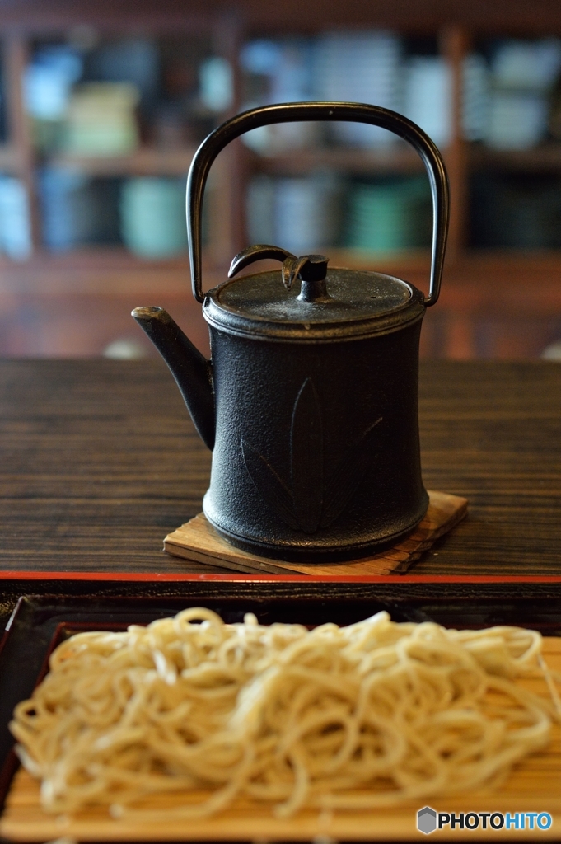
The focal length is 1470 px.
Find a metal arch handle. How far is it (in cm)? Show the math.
Position in the image: (320, 114)
Opposite edges: (191, 163), (447, 175)
Apparent size = √((447 − 191)² + (175 − 163)²) = 256 px
Real size ≈ 11.3 cm
Distance = focal length × real size ÷ apparent size = 1470 × 11.3 ÷ 256 = 64.9 cm
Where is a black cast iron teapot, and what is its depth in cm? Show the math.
Position in the image: (308, 376)
Opposite edges: (301, 105), (308, 558)
Apparent size = √((308 − 301)² + (558 − 105)²) = 453 px
Real size ≈ 19.5 cm
Distance = focal length × real size ÷ apparent size = 1470 × 19.5 ÷ 453 = 63.3 cm
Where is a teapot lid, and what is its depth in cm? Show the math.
Position in the image: (310, 299)
Opposite edges: (207, 295), (424, 306)
Apparent size = √((424 − 207)² + (306 − 295)²) = 217 px
Real size ≈ 9.3 cm
Distance = focal length × real size ÷ apparent size = 1470 × 9.3 ÷ 217 = 63.0 cm
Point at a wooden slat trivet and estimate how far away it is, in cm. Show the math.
Position in the image: (376, 564)
Opposite edges: (174, 556), (460, 521)
Apparent size = √((460 − 174)² + (556 − 521)²) = 288 px
Real size ≈ 12.9 cm
Distance = focal length × real size ÷ apparent size = 1470 × 12.9 ÷ 288 = 65.8 cm
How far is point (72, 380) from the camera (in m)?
0.916
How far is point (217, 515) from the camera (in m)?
0.663
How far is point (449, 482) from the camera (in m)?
0.745
